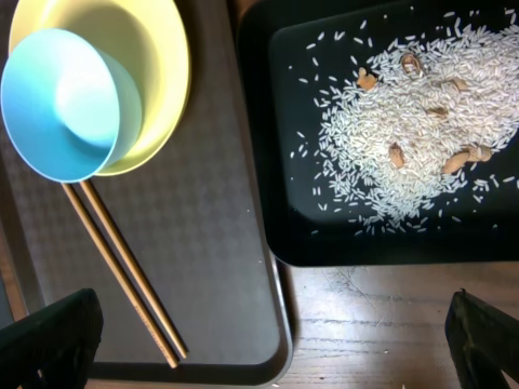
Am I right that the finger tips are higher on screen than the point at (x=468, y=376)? Yes.
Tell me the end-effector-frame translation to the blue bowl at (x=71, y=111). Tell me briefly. Roughly 7.4 in left, 0.2 in up and 10.1 in forward.
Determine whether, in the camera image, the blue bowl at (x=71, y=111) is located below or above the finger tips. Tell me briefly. In the camera image, the blue bowl at (x=71, y=111) is above the finger tips.
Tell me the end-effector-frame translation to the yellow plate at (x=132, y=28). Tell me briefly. Roughly 4.7 in left, 3.0 in up and 10.1 in forward.
